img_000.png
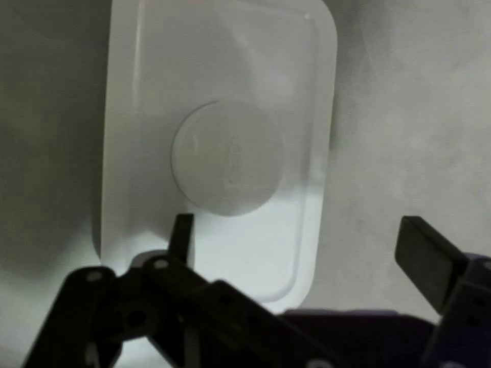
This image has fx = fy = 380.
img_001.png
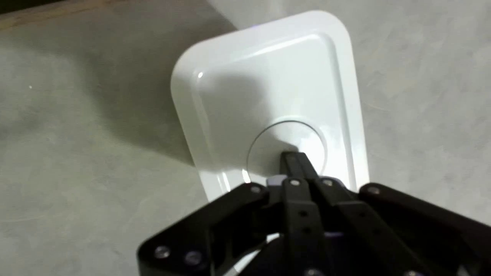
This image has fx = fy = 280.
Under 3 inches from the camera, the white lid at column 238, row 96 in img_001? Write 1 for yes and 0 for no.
0
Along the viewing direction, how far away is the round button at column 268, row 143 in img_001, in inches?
Depth: 7.0 inches.
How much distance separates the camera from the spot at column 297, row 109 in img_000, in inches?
7.2 inches or so.
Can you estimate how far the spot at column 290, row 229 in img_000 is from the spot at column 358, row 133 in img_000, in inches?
About 3.3 inches apart.
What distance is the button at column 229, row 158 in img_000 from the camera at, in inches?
It's roughly 6.9 inches from the lens.
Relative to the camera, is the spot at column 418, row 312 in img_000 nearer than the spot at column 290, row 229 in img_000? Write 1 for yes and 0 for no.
0
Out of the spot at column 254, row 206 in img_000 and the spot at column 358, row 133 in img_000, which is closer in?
The spot at column 254, row 206 in img_000, by the look of it.
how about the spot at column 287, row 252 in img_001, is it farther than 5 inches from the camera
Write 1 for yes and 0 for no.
0
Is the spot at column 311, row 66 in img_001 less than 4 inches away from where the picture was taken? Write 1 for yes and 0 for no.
0
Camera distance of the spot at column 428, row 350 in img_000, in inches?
Depth: 3.0 inches.
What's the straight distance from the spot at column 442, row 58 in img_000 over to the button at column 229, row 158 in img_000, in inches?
Close to 6.7 inches.
